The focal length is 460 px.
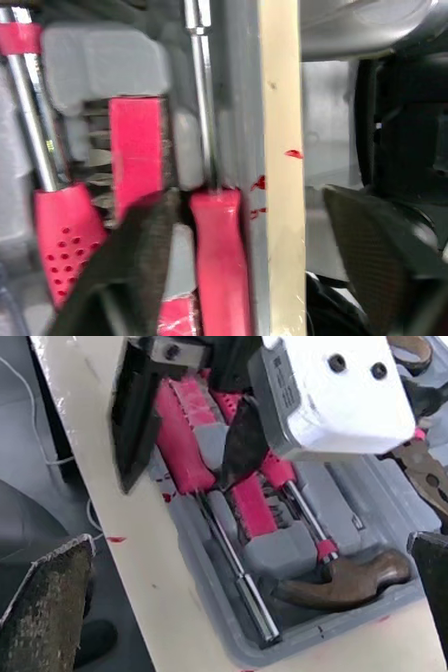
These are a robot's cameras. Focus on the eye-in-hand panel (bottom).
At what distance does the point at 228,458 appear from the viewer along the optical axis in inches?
9.32

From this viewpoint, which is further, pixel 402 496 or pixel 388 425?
pixel 402 496

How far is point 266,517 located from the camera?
24.8 centimetres

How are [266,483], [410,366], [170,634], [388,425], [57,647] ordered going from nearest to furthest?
1. [57,647]
2. [388,425]
3. [170,634]
4. [266,483]
5. [410,366]

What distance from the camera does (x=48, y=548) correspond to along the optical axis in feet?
0.27

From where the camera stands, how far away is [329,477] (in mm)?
274

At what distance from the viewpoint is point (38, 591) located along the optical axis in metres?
0.07

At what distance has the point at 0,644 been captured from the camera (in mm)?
61

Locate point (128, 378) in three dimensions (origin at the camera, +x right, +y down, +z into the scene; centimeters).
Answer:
(-4.1, -5.3, 19.7)

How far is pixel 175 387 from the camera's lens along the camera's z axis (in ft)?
0.97

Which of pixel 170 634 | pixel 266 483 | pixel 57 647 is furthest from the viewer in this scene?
pixel 266 483

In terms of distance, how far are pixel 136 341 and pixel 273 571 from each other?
0.13 meters

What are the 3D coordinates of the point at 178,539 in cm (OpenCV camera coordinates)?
(-2.4, 1.8, 24.1)

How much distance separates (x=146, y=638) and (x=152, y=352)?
13.2cm

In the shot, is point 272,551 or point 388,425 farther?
point 272,551

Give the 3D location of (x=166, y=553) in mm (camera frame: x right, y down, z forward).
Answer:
(-31, 27, 248)

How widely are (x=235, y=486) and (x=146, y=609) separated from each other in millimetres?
80

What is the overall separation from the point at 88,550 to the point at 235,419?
13.3 centimetres

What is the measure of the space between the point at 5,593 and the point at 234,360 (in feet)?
0.45

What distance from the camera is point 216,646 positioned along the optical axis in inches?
8.82

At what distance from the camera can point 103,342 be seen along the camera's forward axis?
1.082ft

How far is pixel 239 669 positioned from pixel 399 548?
0.365 feet

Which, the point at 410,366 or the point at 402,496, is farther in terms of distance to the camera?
the point at 410,366
